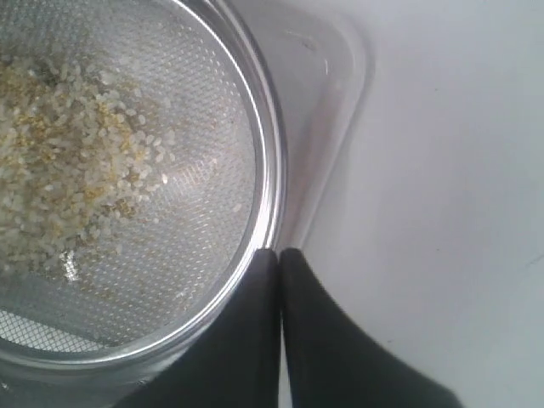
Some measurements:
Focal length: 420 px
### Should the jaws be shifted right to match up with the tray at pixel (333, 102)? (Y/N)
Y

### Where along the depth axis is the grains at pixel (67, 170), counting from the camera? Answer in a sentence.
The camera is 209 mm from the grains at pixel (67, 170).

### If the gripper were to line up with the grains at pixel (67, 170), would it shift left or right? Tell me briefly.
The grains at pixel (67, 170)? left.

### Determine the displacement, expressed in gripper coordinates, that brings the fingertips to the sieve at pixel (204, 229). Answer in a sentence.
The TCP reaches the sieve at pixel (204, 229) after a tool-frame translation of 33 mm left, 25 mm down and 93 mm forward.

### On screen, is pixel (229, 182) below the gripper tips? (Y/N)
N.

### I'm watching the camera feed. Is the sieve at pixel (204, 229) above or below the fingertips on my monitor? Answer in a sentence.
The sieve at pixel (204, 229) appears above the fingertips in the photo.

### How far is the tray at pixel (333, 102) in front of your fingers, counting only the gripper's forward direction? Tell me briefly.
Roughly 117 mm.

